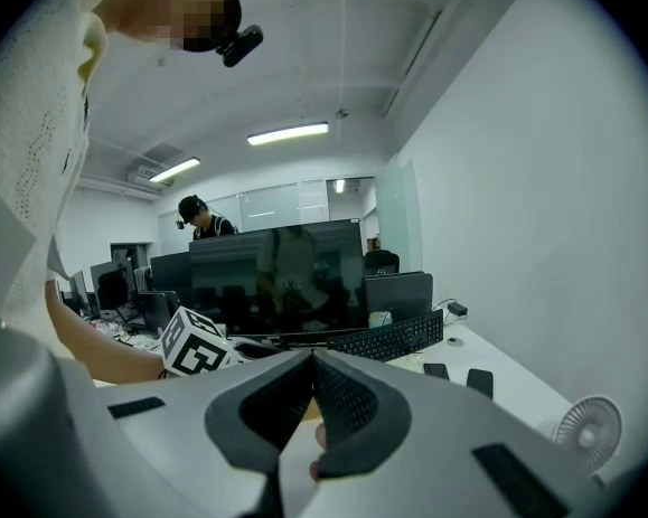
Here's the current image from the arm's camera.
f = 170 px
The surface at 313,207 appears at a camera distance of 113.6in.
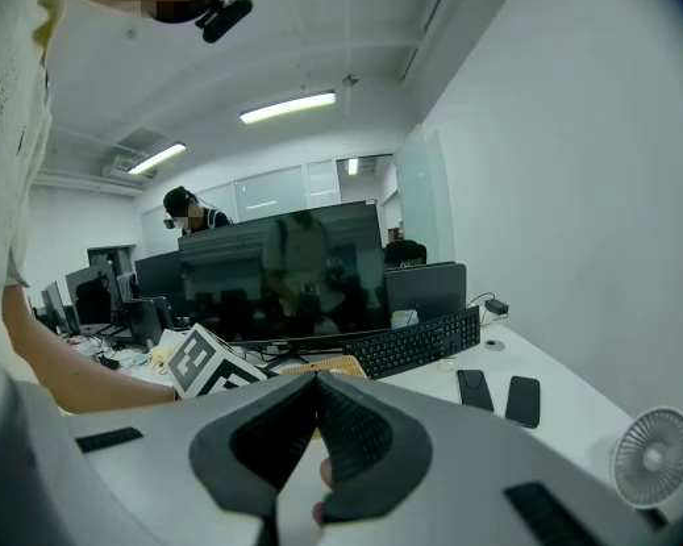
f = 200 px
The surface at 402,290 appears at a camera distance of 24.0in.
